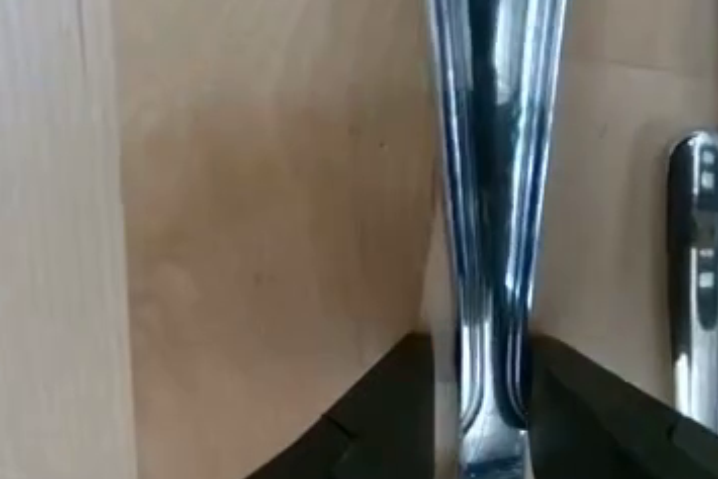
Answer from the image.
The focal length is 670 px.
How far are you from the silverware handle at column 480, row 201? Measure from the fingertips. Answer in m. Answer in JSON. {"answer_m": 0.034}
